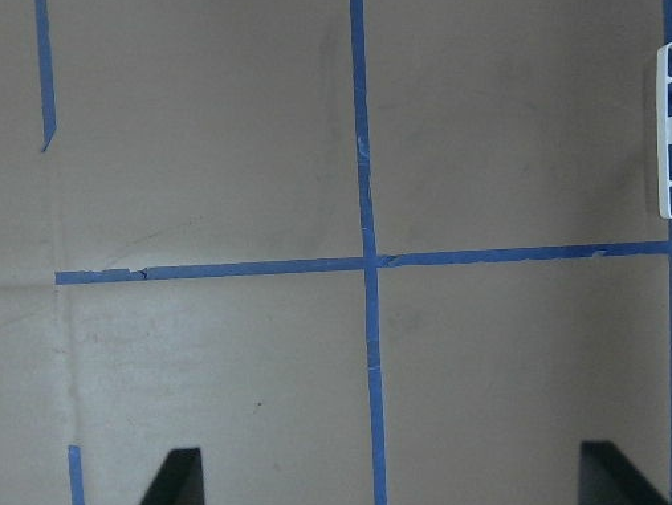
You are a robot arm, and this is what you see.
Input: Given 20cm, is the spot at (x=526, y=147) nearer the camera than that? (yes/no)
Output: No.
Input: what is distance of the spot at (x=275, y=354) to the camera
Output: Approx. 49.5cm.
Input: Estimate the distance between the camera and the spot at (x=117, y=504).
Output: Approx. 51.1cm.
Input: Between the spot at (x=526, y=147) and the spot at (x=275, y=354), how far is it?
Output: Approx. 25.6cm.
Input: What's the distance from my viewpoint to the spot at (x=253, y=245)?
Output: Approx. 48.7cm.
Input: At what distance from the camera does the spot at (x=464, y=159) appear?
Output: Approx. 47.6cm.
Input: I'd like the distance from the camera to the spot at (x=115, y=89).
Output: Approx. 47.8cm.
